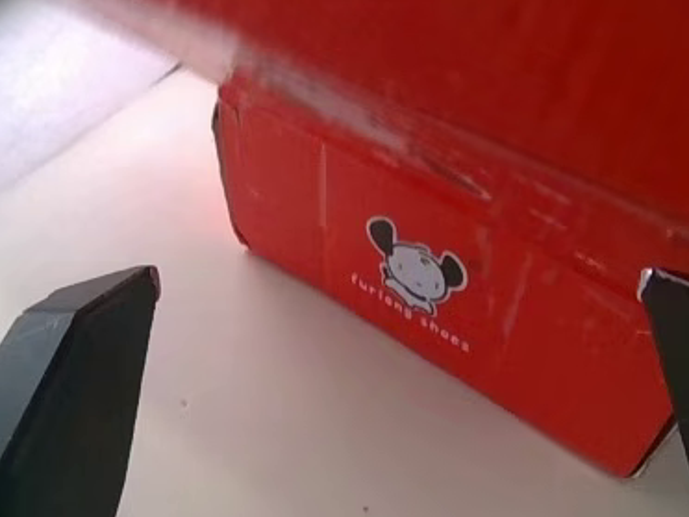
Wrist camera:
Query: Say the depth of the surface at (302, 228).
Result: Approx. 0.223 m
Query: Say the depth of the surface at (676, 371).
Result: Approx. 0.091 m
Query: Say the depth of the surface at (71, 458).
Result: Approx. 0.071 m
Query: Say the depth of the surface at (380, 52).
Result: Approx. 0.085 m
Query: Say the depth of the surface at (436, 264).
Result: Approx. 0.195 m
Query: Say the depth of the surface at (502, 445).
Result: Approx. 0.207 m
